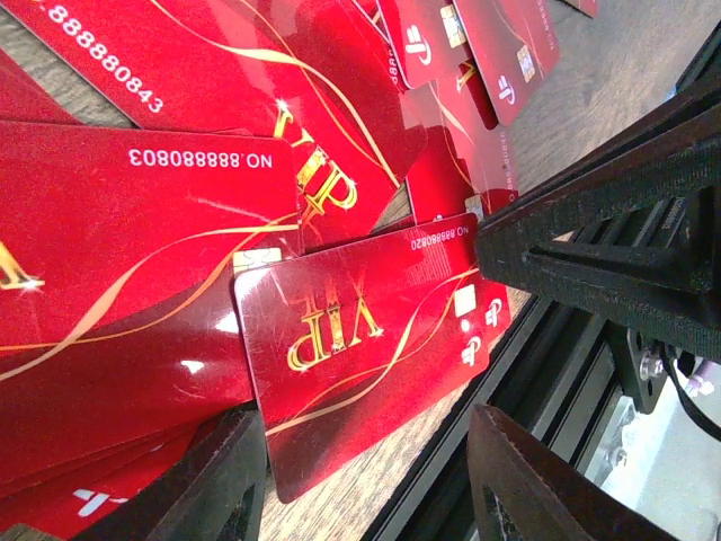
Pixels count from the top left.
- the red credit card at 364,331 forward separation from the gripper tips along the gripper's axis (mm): 25
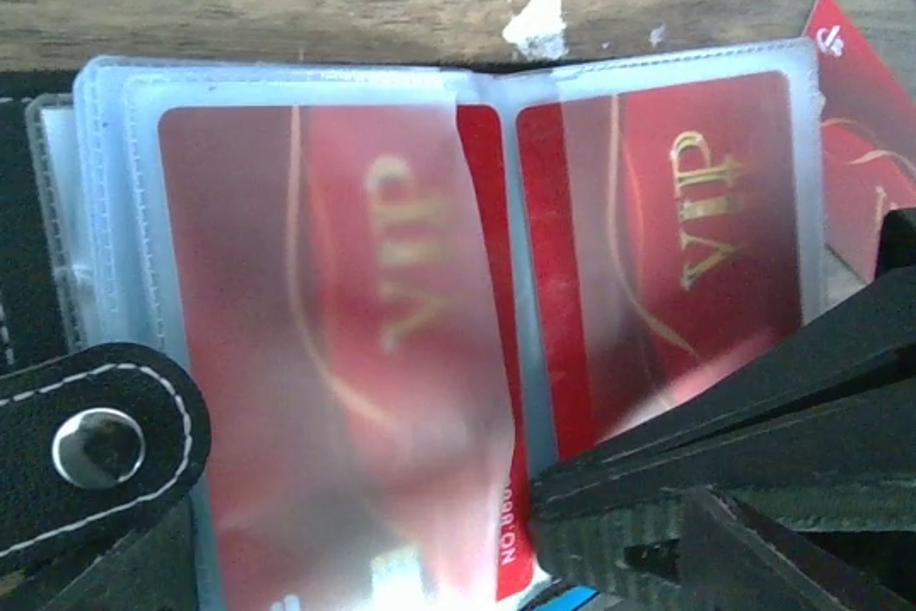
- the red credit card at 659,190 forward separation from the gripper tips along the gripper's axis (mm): 49
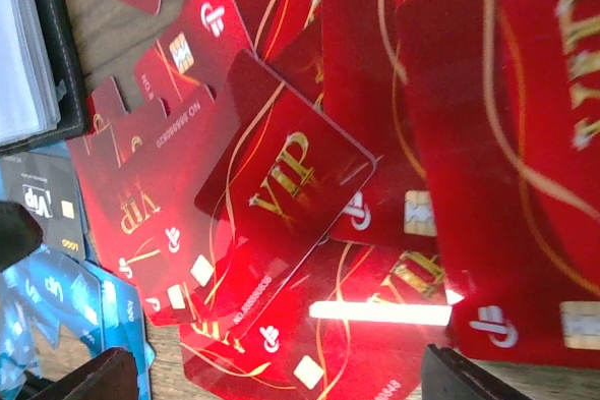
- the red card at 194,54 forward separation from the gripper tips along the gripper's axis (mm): 69
